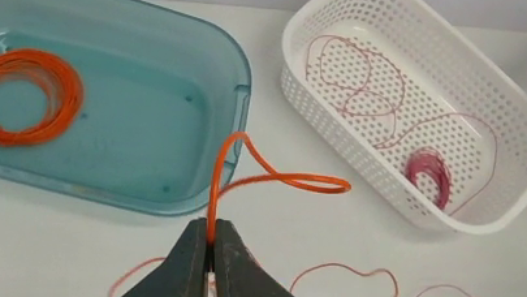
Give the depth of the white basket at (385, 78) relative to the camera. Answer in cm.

about 73.3 centimetres

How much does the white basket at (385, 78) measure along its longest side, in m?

about 0.361 metres

